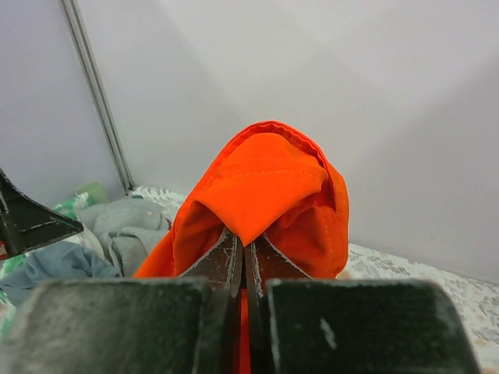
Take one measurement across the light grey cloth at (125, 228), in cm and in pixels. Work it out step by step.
Actual span: about 17.3 cm
Endpoints: (102, 245), (160, 205)
Apparent span = sqrt((160 - 102)^2 + (245 - 205)^2) = 70 px
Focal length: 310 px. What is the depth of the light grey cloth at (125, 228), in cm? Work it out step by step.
Depth = focal length * actual span / apparent span = 310 * 17.3 / 70 = 76.6 cm
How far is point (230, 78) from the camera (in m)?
0.730
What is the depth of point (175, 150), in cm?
94.7
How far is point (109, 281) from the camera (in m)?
0.035
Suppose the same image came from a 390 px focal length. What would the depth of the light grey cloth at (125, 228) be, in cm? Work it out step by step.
Depth = focal length * actual span / apparent span = 390 * 17.3 / 70 = 96.4 cm
